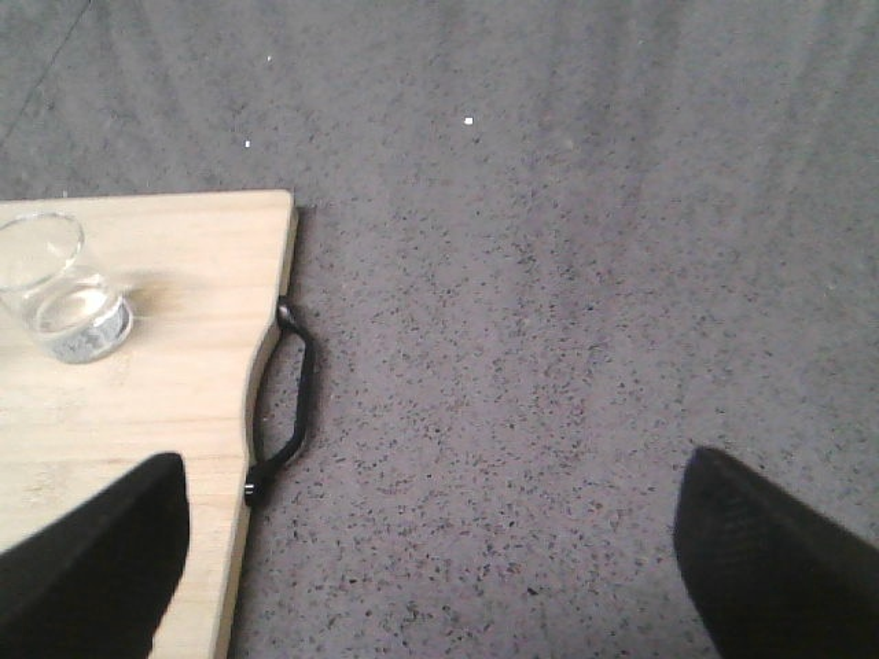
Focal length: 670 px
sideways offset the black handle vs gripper About 7.7cm left.
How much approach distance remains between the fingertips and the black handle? Approximately 15.3cm.
